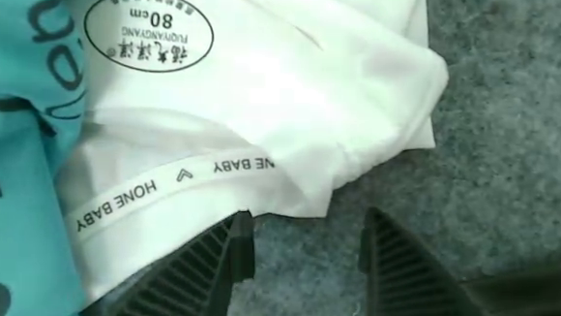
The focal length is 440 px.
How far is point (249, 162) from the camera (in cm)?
13.1
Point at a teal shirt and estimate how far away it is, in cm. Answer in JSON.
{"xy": [9, 160], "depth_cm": 11.5}
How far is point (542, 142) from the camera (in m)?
0.15
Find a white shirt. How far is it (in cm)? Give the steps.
Pixel: (260, 102)
Endpoints: (83, 129), (428, 46)
Apparent size = √((428 - 83)² + (129 - 46)²) = 355 px
Physical size ≈ 10.1 cm
Distance = focal length × physical size / apparent size = 440 × 10.1 / 355 = 12.5 cm
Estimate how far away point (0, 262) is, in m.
0.11
